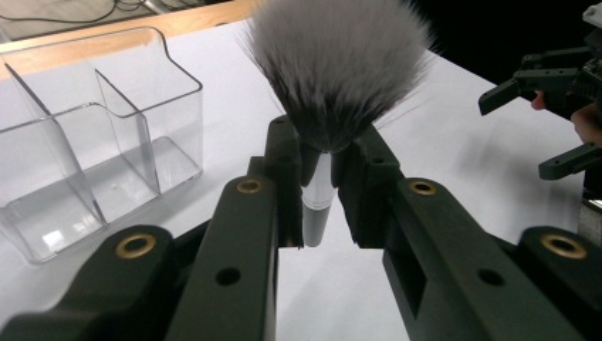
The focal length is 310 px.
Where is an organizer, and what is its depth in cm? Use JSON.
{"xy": [101, 117], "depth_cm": 15.9}
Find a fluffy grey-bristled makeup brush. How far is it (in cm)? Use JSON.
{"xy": [335, 50], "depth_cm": 7.4}
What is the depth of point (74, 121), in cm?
15.0
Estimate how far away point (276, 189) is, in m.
0.080
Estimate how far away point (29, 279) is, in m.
0.186
